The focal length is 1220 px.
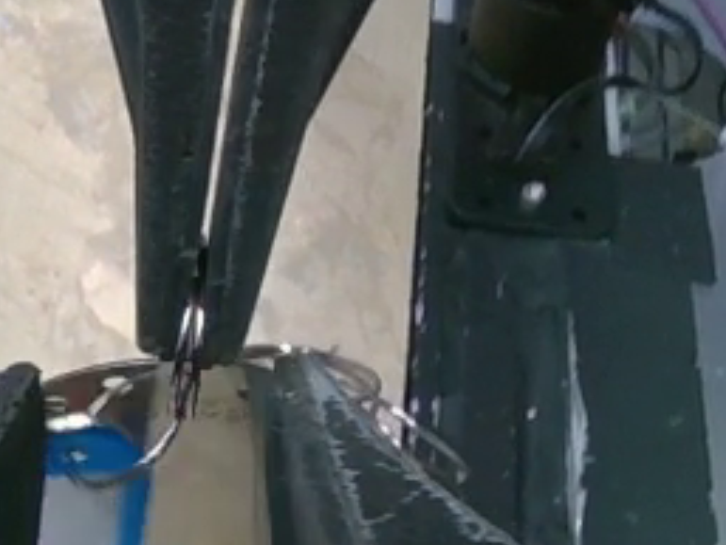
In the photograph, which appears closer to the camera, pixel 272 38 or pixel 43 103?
pixel 272 38

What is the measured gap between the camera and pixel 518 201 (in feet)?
1.721

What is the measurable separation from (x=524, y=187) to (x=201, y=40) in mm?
414

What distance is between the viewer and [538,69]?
0.544 metres

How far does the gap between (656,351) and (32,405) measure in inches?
15.32

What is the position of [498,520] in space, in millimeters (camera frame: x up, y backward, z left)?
(-87, -448, -46)

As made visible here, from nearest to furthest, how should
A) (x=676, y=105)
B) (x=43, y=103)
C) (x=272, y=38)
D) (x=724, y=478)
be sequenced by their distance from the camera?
(x=272, y=38), (x=724, y=478), (x=43, y=103), (x=676, y=105)

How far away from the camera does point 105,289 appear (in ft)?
1.592

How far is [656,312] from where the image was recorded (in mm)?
507

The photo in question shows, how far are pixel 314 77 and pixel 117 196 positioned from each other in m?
0.402

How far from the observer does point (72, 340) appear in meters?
0.470

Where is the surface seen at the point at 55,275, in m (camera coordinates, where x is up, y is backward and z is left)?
(-0.001, -0.487, 0.126)

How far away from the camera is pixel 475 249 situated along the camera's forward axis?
1.695 feet

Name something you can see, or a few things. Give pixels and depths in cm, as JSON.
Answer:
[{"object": "blue key", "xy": [91, 518], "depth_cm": 14.5}]

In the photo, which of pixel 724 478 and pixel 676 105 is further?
pixel 676 105

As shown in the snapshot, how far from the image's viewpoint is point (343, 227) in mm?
522

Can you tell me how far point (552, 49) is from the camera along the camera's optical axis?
53.4 centimetres

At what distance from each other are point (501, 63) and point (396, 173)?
68 mm
